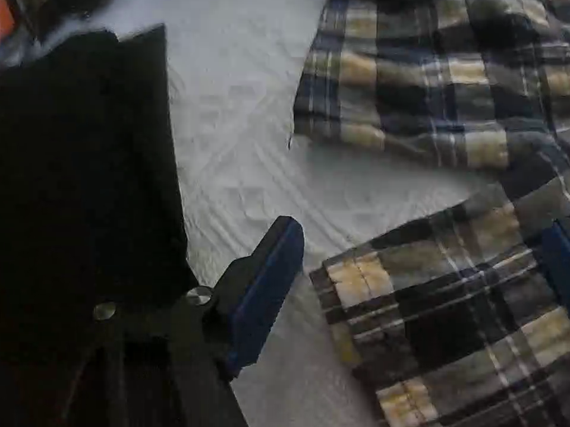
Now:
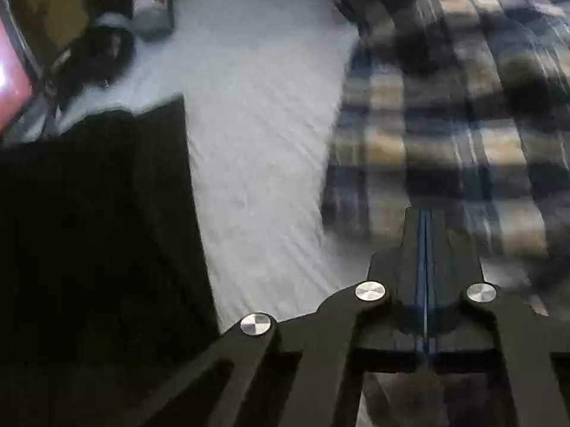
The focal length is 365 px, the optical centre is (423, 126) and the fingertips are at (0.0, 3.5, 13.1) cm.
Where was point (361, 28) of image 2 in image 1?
out of view
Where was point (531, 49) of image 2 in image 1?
out of view
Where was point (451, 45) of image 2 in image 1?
out of view
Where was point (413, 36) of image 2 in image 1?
out of view
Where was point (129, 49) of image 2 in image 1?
out of view
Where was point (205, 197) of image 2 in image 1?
[181, 113]
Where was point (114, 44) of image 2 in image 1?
out of view
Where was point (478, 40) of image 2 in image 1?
out of view
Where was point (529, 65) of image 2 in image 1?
[497, 6]
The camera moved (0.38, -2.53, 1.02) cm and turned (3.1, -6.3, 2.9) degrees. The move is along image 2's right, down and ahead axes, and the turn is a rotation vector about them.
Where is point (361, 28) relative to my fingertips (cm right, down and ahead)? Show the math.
In image 1: out of view, so can't triangulate
Depth by eye ≈ 20.3 cm
Right of the camera ≈ -3.6 cm
Down from the camera ≈ -5.6 cm
Offset = (right, down, depth) - fingertips = (-3.6, -5.6, 20.3) - (0.0, 3.5, 13.1) = (-3.6, -9.1, 7.2) cm
If I closed now, would that point be between the fingertips? no
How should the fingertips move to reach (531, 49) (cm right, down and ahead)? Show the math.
In image 1: out of view, so can't triangulate
Depth by eye ≈ 16.7 cm
Right of the camera ≈ 5.2 cm
Down from the camera ≈ -3.7 cm
Offset = (right, down, depth) - fingertips = (5.2, -3.7, 16.7) - (0.0, 3.5, 13.1) = (5.2, -7.2, 3.6) cm
If I closed now, would that point be between the fingertips? no
